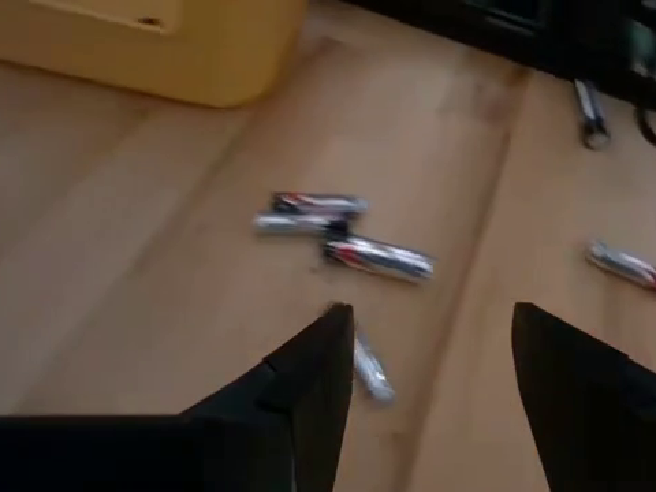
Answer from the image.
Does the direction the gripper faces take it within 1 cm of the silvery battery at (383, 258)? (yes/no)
no

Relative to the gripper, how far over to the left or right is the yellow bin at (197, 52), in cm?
left by 9.6 cm

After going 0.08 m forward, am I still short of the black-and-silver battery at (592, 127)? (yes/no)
yes

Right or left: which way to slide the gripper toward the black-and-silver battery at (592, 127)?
right

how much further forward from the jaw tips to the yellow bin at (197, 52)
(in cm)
12.7 cm

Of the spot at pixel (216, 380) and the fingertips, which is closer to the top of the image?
the fingertips

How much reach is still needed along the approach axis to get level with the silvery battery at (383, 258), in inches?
3.4 in

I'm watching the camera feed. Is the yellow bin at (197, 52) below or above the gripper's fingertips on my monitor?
above

